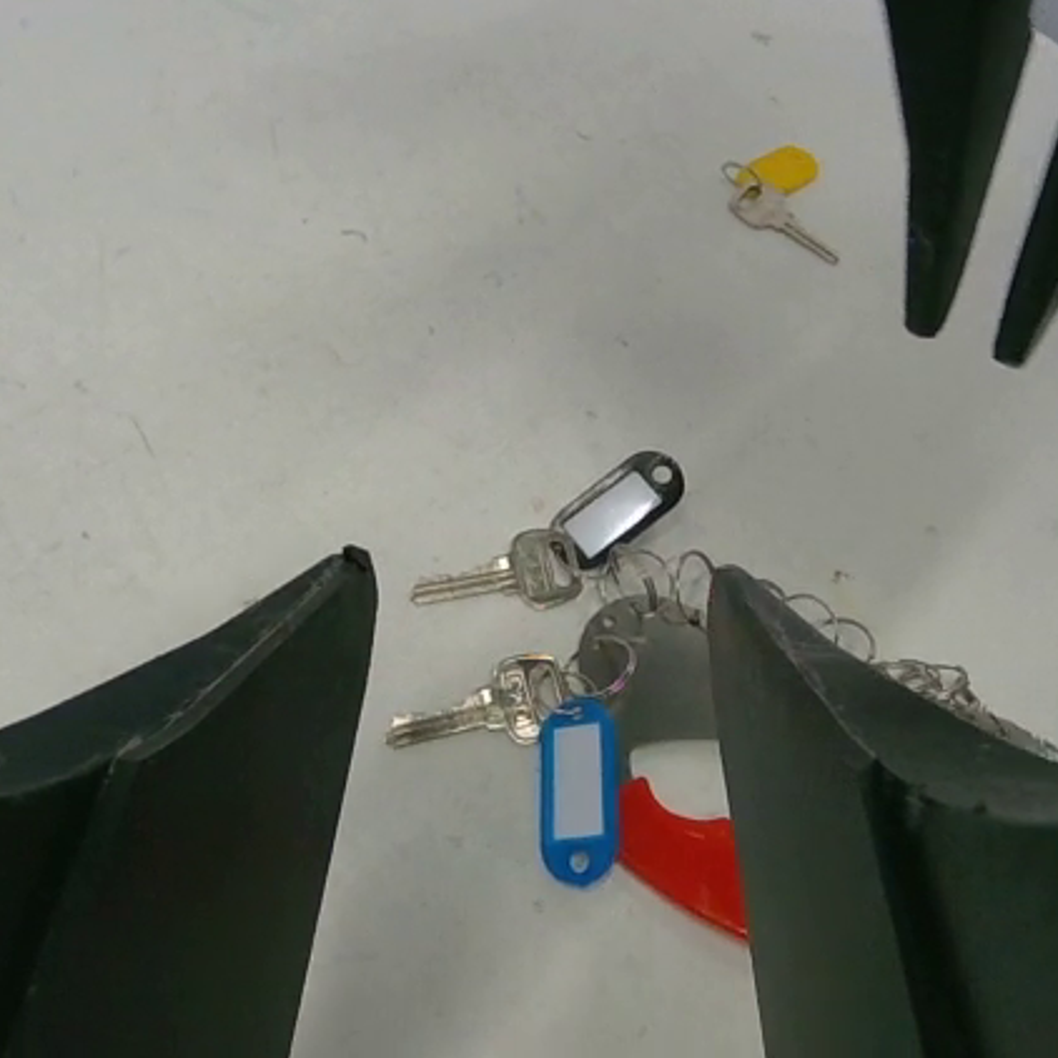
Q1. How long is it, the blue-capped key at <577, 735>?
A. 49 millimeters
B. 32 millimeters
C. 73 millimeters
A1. A.

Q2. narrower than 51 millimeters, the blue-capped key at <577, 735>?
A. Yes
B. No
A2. A.

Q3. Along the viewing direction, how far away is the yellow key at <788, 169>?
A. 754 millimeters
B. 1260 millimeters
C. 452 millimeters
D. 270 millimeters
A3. C.

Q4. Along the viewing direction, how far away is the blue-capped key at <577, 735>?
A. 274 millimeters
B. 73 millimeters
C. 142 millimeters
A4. A.

